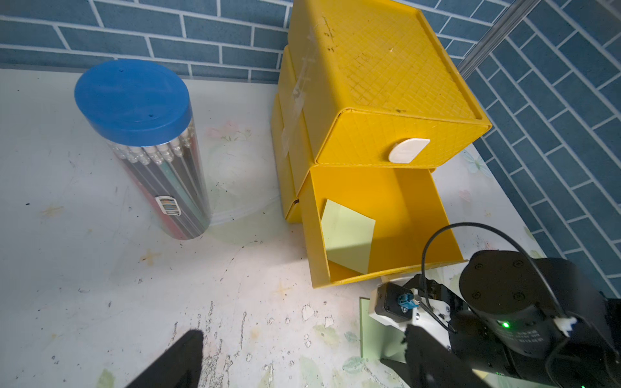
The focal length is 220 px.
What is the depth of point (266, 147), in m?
0.423
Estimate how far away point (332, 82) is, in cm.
19.1
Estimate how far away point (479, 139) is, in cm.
68.0
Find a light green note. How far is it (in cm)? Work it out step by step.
Location: (347, 235)
Endpoints: (339, 264), (354, 211)
Span in the image = √((354 - 339)² + (264 - 211)²) = 55 px
Actual span ≈ 7.5 cm
Depth = focal length × actual span / span in the image = 220 × 7.5 / 55 = 30.0 cm
